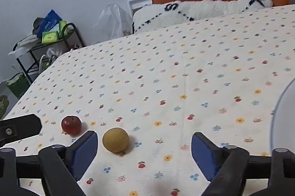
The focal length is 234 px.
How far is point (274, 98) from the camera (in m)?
0.22
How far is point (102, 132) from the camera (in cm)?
26.9
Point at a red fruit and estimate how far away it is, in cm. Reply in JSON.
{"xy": [71, 125], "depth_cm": 27.1}
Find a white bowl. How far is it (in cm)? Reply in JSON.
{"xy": [293, 92], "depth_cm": 17.2}
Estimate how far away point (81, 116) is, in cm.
30.8
